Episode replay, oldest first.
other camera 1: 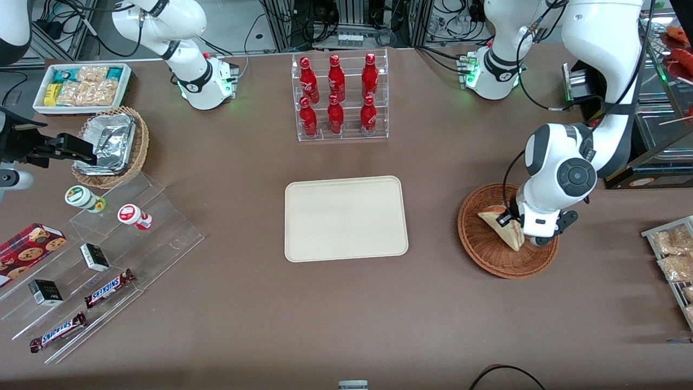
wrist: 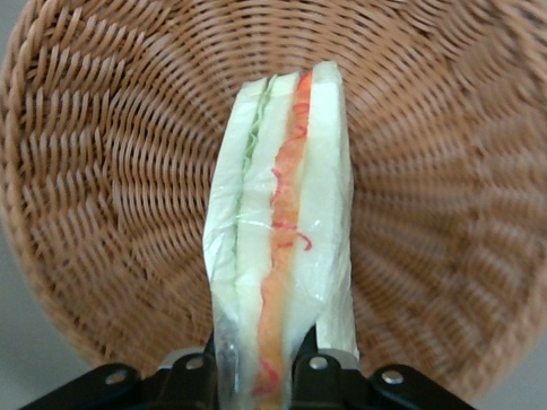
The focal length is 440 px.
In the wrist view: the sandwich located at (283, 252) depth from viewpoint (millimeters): 141
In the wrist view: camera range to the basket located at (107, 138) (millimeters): 267
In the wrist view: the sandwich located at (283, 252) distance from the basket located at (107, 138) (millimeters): 172
